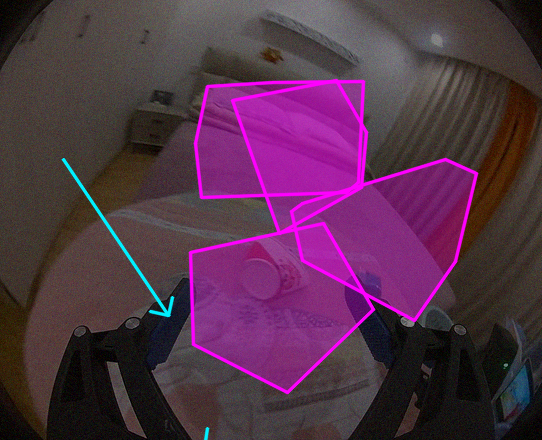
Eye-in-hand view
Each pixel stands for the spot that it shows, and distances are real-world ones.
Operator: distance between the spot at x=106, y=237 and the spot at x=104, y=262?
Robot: 3.5 cm
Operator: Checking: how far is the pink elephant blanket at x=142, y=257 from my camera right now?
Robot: 20.1 cm
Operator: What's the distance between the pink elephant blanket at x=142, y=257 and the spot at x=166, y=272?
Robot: 3.4 cm
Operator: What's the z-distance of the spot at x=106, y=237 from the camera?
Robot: 19.2 cm
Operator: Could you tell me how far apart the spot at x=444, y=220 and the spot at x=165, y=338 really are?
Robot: 211.6 cm
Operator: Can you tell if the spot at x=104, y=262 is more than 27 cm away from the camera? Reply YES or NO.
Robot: NO
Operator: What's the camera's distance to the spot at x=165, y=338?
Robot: 6.6 cm
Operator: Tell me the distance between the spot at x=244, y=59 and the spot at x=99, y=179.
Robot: 152.5 cm
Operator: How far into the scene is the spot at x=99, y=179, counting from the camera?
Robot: 109.3 cm
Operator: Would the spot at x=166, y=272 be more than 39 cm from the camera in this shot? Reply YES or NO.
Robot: NO
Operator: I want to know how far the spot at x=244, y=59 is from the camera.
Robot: 138.3 cm
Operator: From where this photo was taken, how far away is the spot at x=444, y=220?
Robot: 142.5 cm
